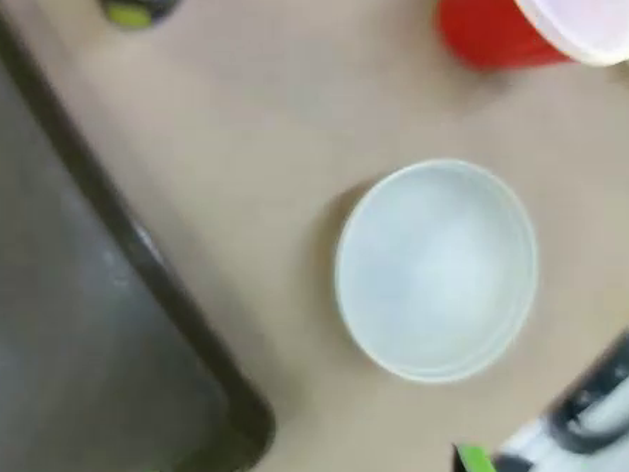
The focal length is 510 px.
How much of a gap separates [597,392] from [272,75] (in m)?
0.488

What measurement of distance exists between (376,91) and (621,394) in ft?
1.624

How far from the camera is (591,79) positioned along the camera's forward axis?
0.328 metres

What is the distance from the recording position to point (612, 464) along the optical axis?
53.1cm

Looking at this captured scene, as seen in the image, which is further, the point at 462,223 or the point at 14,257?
the point at 462,223

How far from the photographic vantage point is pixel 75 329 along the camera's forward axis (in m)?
0.254

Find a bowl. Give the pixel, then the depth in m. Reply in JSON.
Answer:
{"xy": [438, 270], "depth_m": 0.302}

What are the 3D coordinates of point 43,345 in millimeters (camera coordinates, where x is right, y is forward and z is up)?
(-149, 250, -59)

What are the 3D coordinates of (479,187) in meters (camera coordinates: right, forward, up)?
(0.100, 0.299, 0.030)

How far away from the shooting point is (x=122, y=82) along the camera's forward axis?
0.255m

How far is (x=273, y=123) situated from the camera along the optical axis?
27.6cm

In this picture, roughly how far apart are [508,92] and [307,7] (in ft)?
0.454

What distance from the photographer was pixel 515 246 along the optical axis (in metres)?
0.311

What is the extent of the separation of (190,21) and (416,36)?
0.439 ft

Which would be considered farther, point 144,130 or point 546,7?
point 144,130

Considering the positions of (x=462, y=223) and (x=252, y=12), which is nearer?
(x=252, y=12)

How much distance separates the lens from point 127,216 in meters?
0.233

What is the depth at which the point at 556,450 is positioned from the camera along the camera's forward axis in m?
0.505
